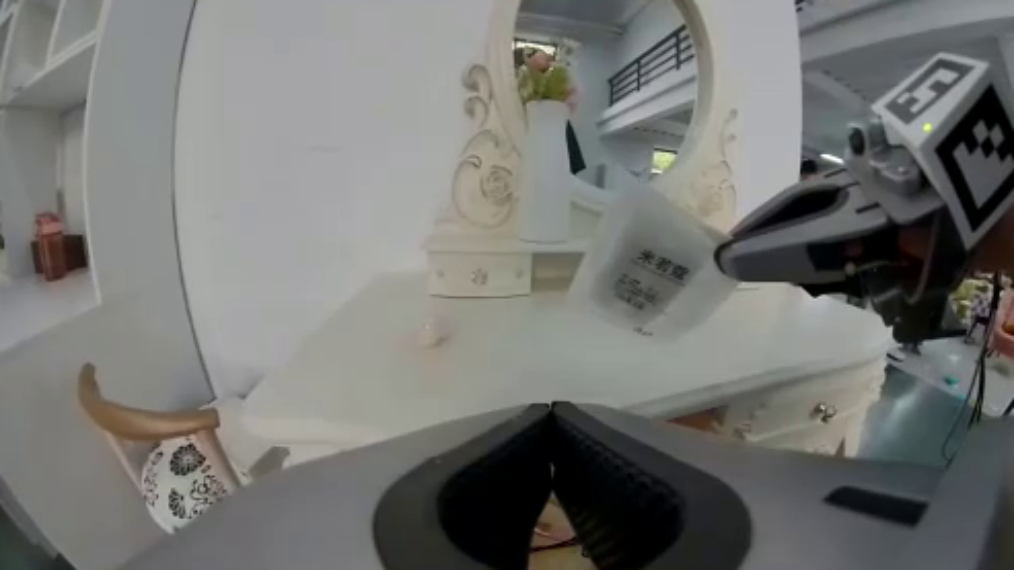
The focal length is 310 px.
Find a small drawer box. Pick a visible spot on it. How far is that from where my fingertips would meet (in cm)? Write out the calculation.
Where the fingertips would meet: pixel (572, 402), depth ≈ 11.0 cm
Small drawer box: pixel (478, 272), depth ≈ 48.5 cm
Forward = object depth - fingertip depth = 48.5 - 11.0 = 37.5 cm
Right of the fingertips ≈ -12.4 cm
Down from the fingertips ≈ -3.3 cm
Straight-line distance = √(forward² + right² + down²) = √(37.5² + (-12.4)² + (-3.3)²) = 39.6 cm
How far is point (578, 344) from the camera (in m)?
0.36
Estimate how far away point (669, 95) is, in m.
0.66
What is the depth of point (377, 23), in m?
0.48
